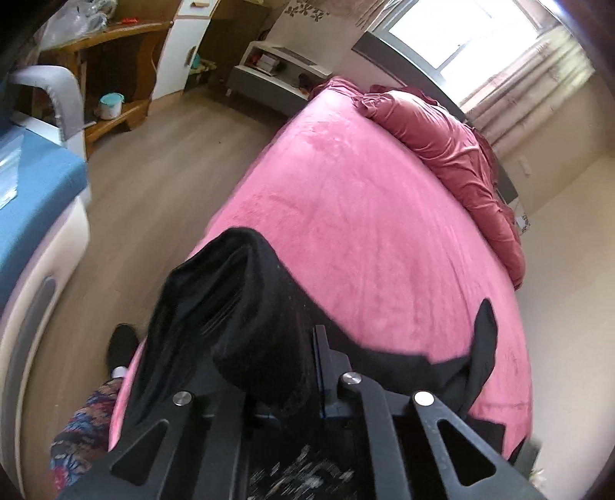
Say the depth of the surface at (x=233, y=174). Answer in millimeters.
Answer: 907 mm
Camera-to-surface at (x=502, y=306) range (millimeters)?
Answer: 664 mm
Am I right that the surface at (x=428, y=448) is closer to the camera than the surface at (x=401, y=101), or not?
Answer: yes
Estimate depth: the surface at (x=182, y=445). Answer in millimeters.
Answer: 44 mm
Could you estimate how far the surface at (x=339, y=138) is from the camera (millimeters)?
Answer: 500 mm
The surface at (x=431, y=327): less than 200 mm from camera?
Answer: no
